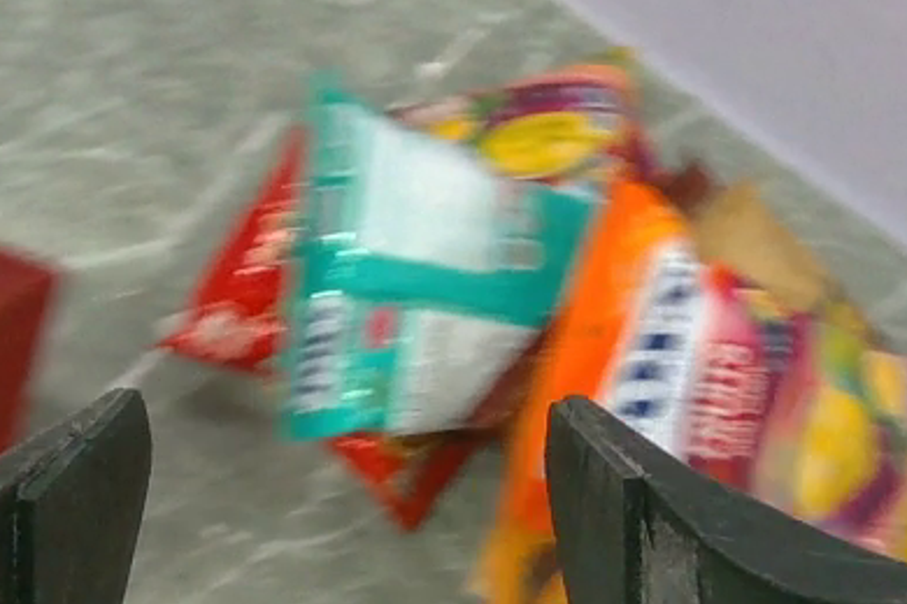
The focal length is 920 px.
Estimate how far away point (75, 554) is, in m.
0.112
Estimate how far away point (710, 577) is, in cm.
7.7
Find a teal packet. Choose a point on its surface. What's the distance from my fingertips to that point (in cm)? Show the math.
Where the fingertips would meet: pixel (363, 403), depth ≈ 14.9 cm
Teal packet: pixel (436, 259), depth ≈ 35.0 cm
Ahead = object depth - fingertip depth = 35.0 - 14.9 = 20.1 cm
Right of the fingertips ≈ 2.3 cm
Down from the fingertips ≈ -3.3 cm
Straight-line distance = sqrt(ahead^2 + right^2 + down^2) = sqrt(20.1^2 + 2.3^2 + (-3.3)^2) = 20.5 cm
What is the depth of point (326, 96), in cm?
34.9
